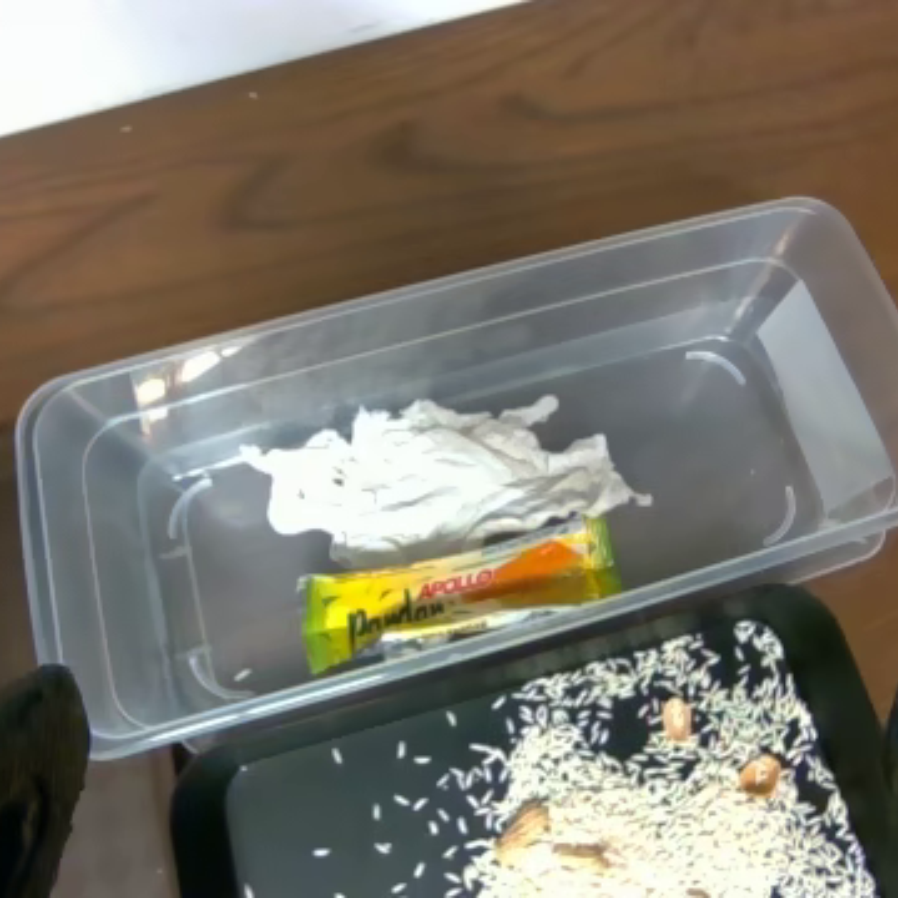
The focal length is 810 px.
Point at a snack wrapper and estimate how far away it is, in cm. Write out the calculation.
Position in the image: (450, 597)
Endpoints: (305, 626), (612, 560)
Apparent size = √((612 − 305)² + (626 − 560)²) = 314 px
Real size ≈ 13.5 cm
Depth = focal length × real size ÷ apparent size = 810 × 13.5 ÷ 314 = 34.8 cm
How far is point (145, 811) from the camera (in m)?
0.336
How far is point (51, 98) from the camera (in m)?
0.441
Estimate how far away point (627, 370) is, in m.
0.400
